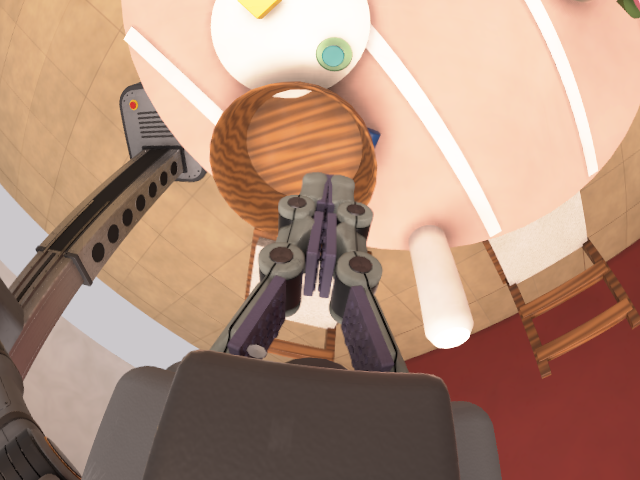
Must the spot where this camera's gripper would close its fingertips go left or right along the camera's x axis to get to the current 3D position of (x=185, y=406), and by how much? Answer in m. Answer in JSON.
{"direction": "left", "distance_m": 0.016}

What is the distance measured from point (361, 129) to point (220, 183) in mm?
273

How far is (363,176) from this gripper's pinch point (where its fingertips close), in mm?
427

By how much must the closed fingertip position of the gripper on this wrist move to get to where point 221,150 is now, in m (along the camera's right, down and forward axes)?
(-0.183, -0.150, 0.377)

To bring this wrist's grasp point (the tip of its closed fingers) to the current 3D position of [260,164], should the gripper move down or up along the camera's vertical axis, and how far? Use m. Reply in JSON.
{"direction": "up", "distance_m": 0.143}

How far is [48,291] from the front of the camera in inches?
20.48

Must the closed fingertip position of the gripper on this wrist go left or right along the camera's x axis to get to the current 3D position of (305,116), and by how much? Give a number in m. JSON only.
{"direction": "left", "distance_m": 0.029}

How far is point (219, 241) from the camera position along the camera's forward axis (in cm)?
179.0

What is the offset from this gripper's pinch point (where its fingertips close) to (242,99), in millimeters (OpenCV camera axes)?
(-126, -211, 296)

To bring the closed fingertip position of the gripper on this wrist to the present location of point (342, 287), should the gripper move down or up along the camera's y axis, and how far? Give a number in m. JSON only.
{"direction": "down", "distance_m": 0.029}

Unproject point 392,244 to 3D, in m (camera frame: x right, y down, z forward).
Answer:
(0.177, 0.011, 0.723)

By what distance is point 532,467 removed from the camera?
3.860 feet

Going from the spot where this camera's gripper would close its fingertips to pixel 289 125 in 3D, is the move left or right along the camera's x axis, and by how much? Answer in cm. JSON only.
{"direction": "left", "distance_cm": 6.0}

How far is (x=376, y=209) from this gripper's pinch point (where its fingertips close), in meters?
0.54

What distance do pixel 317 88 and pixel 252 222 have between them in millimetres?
282

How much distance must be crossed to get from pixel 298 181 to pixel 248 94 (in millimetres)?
231

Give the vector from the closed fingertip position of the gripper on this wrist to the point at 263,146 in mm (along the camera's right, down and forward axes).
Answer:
(-115, -173, 437)

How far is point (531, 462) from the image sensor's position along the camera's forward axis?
120.6 cm

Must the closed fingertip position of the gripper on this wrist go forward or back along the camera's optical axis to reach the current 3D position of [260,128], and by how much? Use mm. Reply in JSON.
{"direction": "forward", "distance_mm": 414}

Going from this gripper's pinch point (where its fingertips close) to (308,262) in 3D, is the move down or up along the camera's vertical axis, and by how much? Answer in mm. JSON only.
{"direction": "down", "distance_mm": 21}
